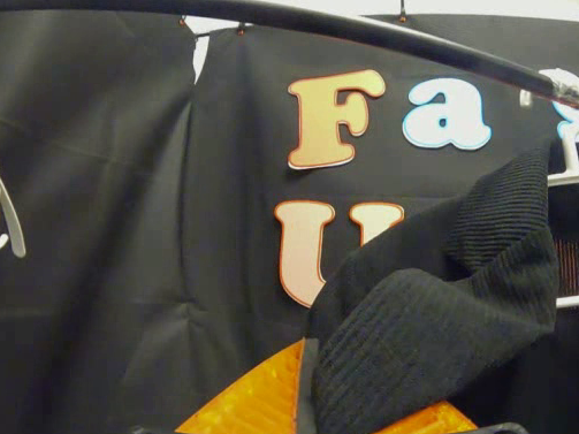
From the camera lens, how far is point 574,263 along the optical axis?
158mm

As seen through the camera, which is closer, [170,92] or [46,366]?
[46,366]

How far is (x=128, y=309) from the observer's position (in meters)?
0.855

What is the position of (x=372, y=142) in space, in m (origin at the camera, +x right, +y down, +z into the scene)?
(0.212, -0.216, 0.907)

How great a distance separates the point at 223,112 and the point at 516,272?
110.7 centimetres

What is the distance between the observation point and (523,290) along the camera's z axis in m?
0.110

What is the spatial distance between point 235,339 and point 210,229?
0.371m

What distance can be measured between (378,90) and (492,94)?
1.021ft

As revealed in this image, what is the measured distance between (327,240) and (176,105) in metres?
0.657

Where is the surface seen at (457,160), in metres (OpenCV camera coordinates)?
(0.403, -0.147, 0.808)

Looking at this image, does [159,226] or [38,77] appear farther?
[159,226]

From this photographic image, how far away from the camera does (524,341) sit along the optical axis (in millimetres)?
95

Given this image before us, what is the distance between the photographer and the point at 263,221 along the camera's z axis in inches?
40.62

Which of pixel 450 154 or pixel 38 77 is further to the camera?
pixel 450 154

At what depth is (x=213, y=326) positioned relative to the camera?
1018 millimetres

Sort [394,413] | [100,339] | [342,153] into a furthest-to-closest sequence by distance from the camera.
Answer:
[342,153]
[100,339]
[394,413]

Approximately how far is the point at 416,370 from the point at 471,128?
86.9 centimetres

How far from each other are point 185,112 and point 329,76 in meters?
0.474

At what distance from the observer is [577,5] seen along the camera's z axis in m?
0.817

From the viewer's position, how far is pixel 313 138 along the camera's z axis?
97.3cm

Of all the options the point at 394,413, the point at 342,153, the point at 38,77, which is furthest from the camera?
the point at 342,153

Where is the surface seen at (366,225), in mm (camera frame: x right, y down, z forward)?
(184, 24, 868)

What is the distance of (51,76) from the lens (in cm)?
59.2
